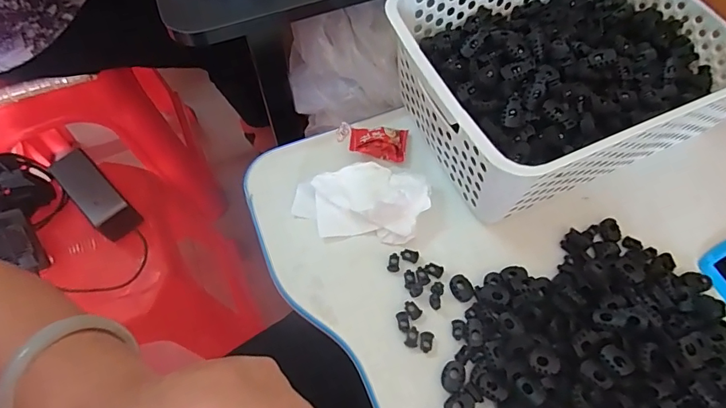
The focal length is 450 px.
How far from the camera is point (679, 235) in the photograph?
399 mm

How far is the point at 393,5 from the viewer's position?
381 millimetres

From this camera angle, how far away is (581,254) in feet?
1.27

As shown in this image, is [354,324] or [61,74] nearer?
[354,324]

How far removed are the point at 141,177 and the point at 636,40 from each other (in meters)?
0.66

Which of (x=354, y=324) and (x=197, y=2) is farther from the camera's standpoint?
(x=197, y=2)

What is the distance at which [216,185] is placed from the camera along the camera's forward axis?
1081 mm

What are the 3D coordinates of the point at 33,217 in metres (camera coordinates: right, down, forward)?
(-0.450, 0.018, 0.618)

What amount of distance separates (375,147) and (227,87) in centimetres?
55.4

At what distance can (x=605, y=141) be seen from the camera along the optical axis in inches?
12.37

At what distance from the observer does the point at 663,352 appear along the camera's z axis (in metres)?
0.31

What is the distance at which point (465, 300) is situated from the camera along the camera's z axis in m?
0.37

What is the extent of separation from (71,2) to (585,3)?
0.68 metres

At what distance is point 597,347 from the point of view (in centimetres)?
31.9

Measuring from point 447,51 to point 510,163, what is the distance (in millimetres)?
161

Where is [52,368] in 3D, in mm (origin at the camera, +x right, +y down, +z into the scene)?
(-150, 79, 219)

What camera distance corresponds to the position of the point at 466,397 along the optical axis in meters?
0.33

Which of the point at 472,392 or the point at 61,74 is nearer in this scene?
the point at 472,392

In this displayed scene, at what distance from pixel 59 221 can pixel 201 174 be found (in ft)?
1.45

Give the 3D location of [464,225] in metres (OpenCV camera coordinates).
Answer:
(0.092, 0.019, 0.407)

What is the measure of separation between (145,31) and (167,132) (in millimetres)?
253

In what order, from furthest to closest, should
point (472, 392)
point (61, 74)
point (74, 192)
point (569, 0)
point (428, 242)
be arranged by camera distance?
point (61, 74) → point (74, 192) → point (569, 0) → point (428, 242) → point (472, 392)

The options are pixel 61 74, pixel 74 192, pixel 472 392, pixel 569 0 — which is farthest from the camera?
pixel 61 74
